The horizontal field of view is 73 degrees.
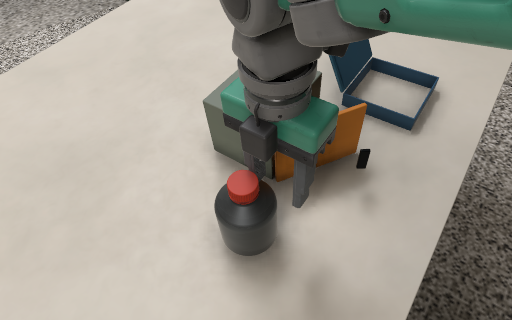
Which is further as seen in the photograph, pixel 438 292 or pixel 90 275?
pixel 438 292

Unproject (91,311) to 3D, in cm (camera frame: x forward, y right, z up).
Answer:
(47.5, -22.5, -20.7)

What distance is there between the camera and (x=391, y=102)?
696mm

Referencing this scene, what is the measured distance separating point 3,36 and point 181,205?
282.8 cm

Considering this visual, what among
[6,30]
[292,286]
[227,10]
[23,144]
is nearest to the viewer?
[227,10]

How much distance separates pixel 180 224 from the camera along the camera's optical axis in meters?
0.552

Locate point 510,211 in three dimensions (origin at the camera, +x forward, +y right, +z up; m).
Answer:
(1.403, 1.026, -0.208)

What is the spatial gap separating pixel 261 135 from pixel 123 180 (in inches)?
15.21

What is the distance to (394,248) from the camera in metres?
0.503

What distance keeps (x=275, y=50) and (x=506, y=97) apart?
2.031m

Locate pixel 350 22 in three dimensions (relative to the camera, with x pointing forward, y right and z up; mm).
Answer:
(162, 44, 64)

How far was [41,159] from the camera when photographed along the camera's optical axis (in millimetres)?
662

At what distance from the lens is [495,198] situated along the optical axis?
144.5 cm

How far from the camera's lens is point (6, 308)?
1.594ft

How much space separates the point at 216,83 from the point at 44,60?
465mm

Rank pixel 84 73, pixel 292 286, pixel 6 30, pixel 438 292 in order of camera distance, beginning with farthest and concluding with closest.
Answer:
1. pixel 6 30
2. pixel 438 292
3. pixel 84 73
4. pixel 292 286

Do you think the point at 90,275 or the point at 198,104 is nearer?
the point at 90,275

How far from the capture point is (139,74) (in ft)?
2.666

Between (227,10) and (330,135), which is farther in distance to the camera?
(330,135)

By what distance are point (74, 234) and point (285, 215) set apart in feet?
1.105

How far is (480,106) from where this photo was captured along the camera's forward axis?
26.48 inches

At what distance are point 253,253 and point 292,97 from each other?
276 millimetres

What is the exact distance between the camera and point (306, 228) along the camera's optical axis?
0.533m
